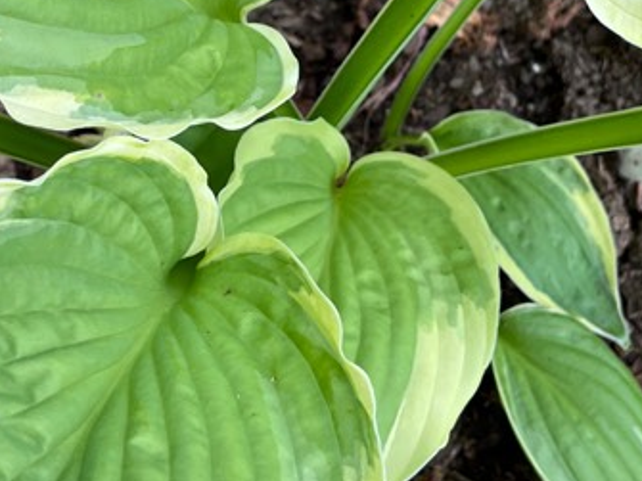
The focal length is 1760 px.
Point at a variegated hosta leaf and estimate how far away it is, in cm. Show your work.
Pixel: (380, 271)
Opposite edges: (288, 121), (464, 405)
Size in pixels = √((464 − 288)² + (405 − 121)²) = 334 px
Physical size ≈ 7.3 cm
Depth = focal length × physical size / size in pixels = 1760 × 7.3 / 334 = 38.5 cm
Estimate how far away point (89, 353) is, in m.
0.34
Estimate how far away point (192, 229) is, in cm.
36.0
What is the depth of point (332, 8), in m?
0.49
